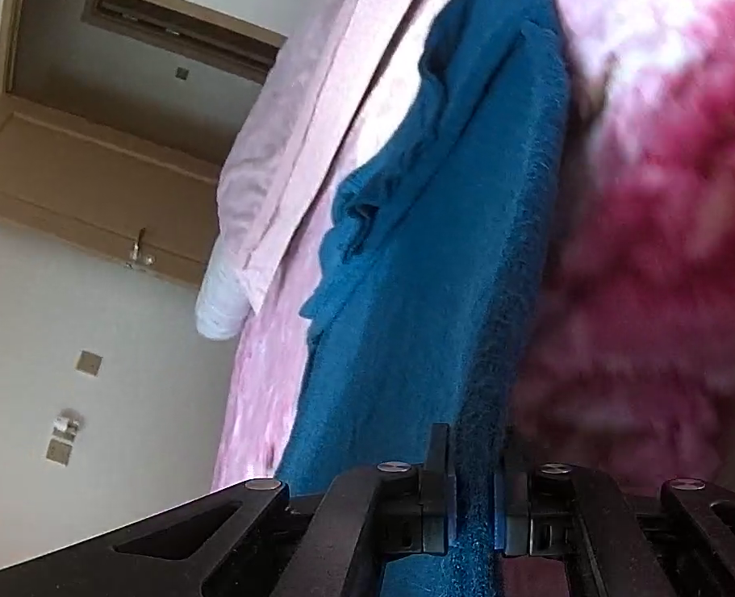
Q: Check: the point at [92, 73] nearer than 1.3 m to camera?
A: No.
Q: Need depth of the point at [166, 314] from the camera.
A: 2.34 m.
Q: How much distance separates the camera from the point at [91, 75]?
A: 2.99 m.
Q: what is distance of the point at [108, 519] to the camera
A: 1.82 m.
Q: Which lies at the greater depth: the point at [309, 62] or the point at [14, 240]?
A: The point at [14, 240].
